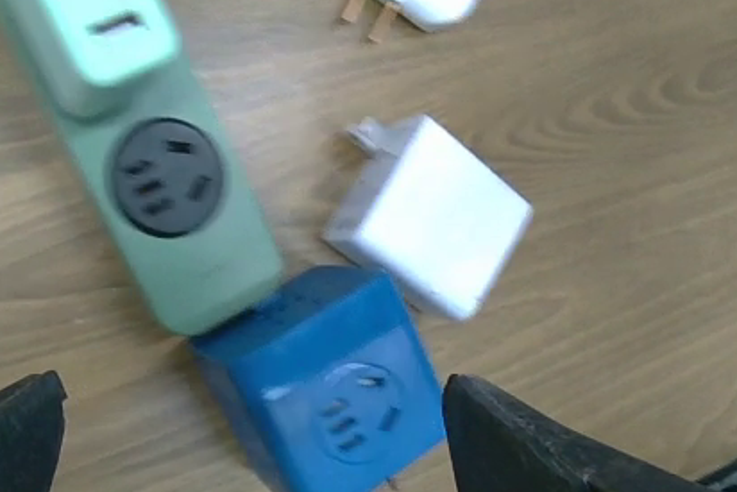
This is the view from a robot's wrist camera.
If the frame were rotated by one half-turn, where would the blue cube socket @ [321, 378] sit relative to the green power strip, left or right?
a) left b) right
a
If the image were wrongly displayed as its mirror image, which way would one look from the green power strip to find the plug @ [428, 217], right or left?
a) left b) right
a
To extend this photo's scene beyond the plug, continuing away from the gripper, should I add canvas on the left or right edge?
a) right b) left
a
